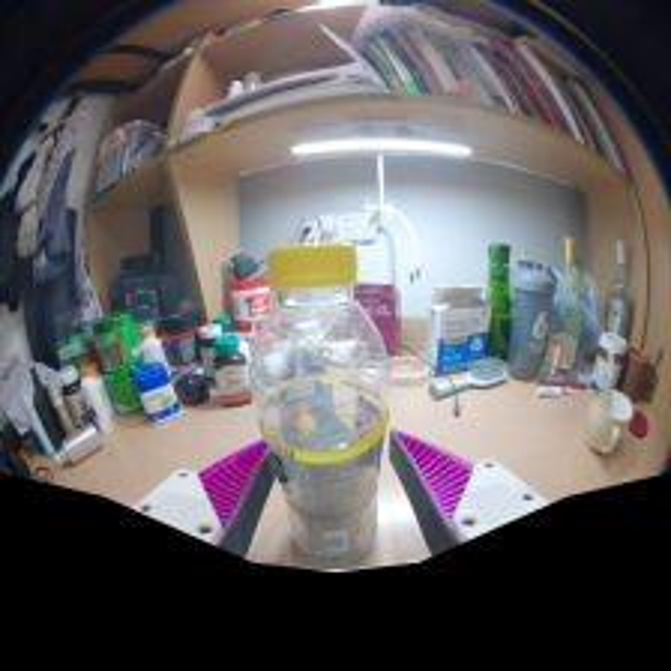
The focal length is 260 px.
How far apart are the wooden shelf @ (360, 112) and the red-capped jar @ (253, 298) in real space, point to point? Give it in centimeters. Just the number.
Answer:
42.8
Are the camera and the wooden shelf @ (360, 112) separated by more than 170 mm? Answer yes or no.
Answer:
yes
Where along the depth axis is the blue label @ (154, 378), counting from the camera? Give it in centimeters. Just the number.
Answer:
33.2
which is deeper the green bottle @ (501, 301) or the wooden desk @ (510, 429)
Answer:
green bottle
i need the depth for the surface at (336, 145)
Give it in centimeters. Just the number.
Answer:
38.5
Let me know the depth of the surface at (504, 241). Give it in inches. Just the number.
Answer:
23.2
